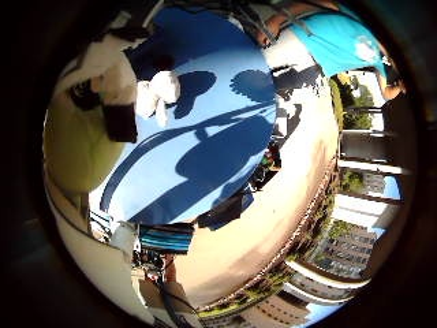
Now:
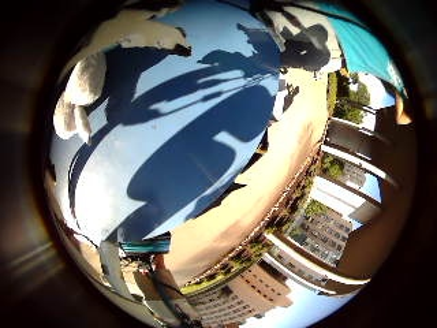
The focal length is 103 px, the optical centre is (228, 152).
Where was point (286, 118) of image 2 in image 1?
[296, 139]
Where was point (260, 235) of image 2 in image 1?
[280, 264]
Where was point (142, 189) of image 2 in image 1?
[187, 168]
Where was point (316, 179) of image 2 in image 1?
[336, 198]
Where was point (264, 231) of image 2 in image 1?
[285, 259]
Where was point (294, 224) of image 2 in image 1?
[317, 250]
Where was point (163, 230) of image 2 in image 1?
[191, 215]
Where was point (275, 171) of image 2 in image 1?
[293, 193]
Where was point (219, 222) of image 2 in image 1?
[236, 247]
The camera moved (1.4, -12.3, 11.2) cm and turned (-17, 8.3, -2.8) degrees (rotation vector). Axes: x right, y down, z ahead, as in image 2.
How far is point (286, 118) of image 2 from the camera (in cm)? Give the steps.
Match in image 1: (296, 139)
Lens distortion: too large to triangulate
Depth ≈ 204.2 cm
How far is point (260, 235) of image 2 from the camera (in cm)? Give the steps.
Match in image 1: (280, 264)
Lens distortion: too large to triangulate
Depth ≈ 393.9 cm
